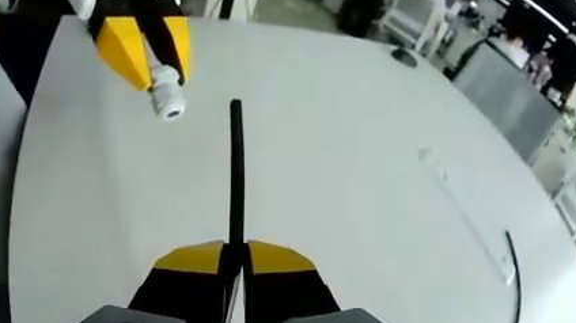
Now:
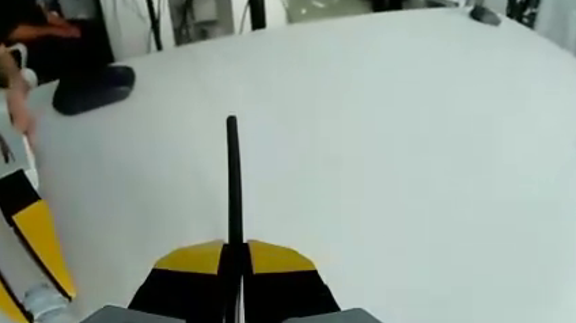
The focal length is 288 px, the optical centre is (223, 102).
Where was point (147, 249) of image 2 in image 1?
[145, 105]
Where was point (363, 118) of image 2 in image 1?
[261, 83]
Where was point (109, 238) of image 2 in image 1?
[127, 98]
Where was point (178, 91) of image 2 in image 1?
hidden
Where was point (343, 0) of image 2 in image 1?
[314, 9]
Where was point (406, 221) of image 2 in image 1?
[262, 126]
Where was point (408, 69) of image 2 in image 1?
[305, 69]
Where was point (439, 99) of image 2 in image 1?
[315, 89]
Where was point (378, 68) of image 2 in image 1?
[286, 63]
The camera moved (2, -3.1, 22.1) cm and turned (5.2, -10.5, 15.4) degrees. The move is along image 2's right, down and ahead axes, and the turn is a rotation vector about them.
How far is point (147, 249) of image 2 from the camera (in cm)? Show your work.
Match in image 1: (145, 105)
Lens distortion: too large to triangulate
Depth by eye ≈ 14.7 cm
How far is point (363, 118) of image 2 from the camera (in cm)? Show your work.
Match in image 1: (261, 83)
Lens distortion: too large to triangulate
Depth by eye ≈ 22.8 cm
